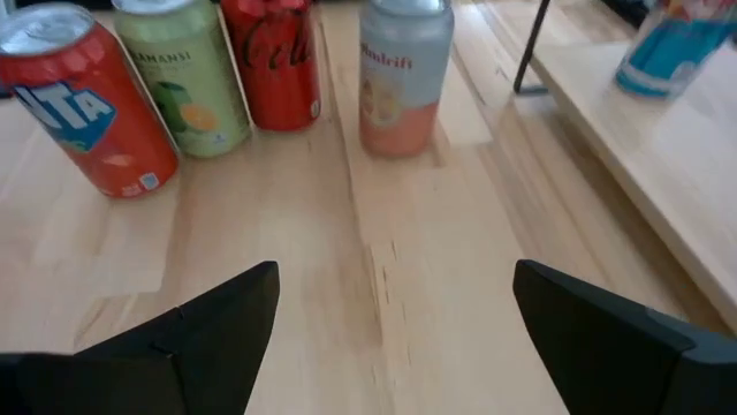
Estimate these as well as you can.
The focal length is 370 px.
If the camera had to dodge the green can at x=184, y=75, which way should it dodge, right or left?
Options: left | right
right
Turn the photo upside down with a half-turn. Is the red Fanta can at x=80, y=98 then to the left or right of the red Coca-Cola can at x=271, y=63?
Options: left | right
right
In the camera image, is it false that the red Coca-Cola can at x=271, y=63 isn't on the red Fanta can at x=80, y=98's left?
Options: no | yes
no
Does the green can at x=184, y=75 appear somewhere other than right of the photo's centre?
Options: no | yes
yes
